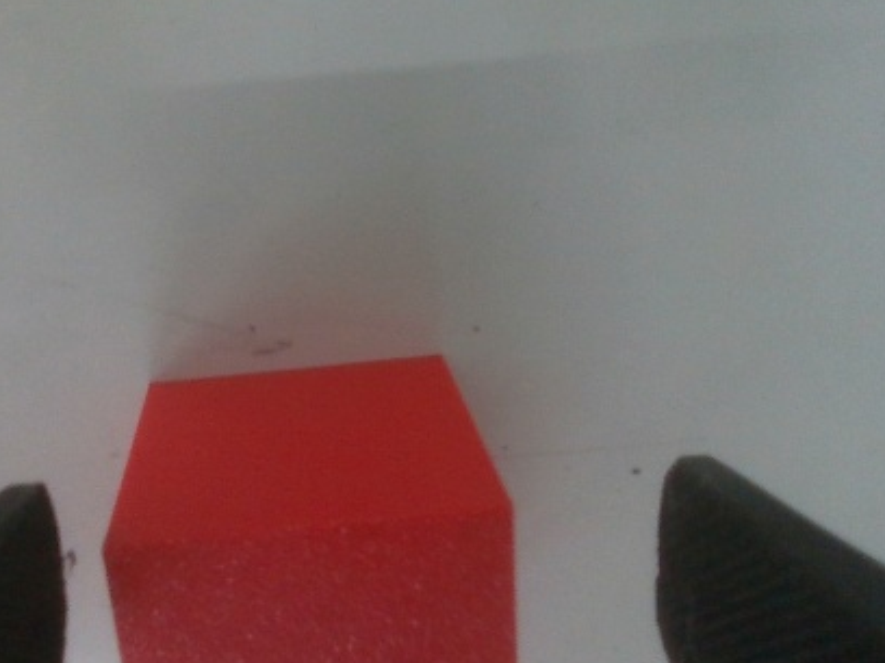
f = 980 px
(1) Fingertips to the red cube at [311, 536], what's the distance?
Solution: 0.7 centimeters
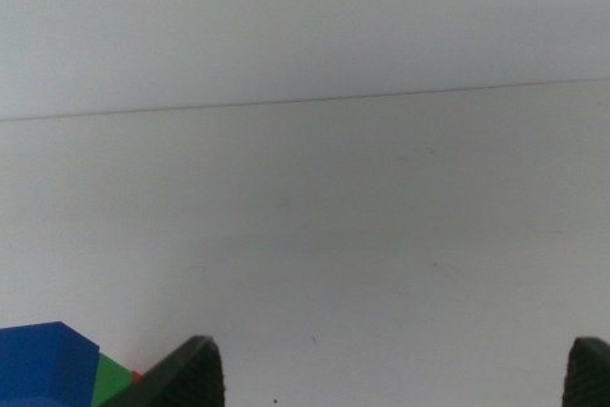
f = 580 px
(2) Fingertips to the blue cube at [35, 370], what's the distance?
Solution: 33.2 centimeters
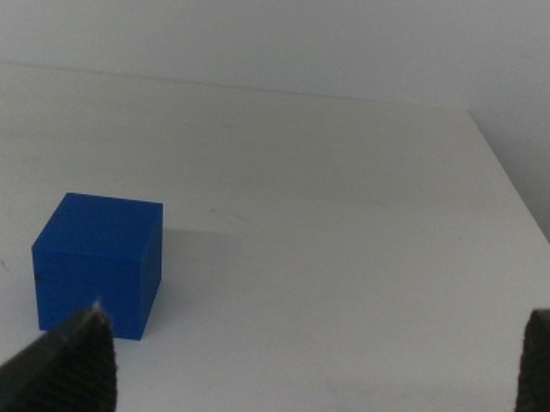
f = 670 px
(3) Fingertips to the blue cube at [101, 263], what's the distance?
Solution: 21.8 centimeters
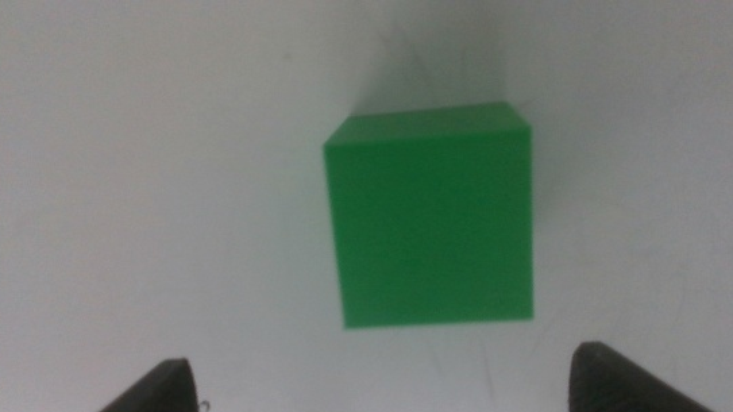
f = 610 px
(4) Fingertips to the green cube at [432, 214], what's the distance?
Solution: 4.6 centimeters
